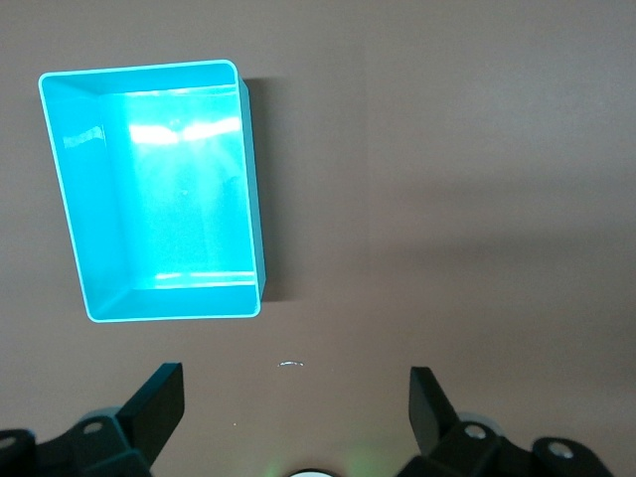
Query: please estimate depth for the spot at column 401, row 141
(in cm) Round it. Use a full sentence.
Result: The spot at column 401, row 141 sits 56 cm from the camera.
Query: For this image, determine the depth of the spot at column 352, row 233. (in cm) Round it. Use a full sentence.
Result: From where the picture was taken, the spot at column 352, row 233 is about 59 cm away.
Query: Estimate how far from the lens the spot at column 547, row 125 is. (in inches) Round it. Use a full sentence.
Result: The camera sees the spot at column 547, row 125 at a depth of 22 in.
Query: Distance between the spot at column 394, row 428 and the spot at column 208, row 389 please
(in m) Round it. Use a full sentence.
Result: A string stretched from the spot at column 394, row 428 to the spot at column 208, row 389 would measure 0.33 m.
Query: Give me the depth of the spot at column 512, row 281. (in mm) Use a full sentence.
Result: The z-distance from the camera to the spot at column 512, row 281 is 601 mm.
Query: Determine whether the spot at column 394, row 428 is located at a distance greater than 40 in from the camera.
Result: No
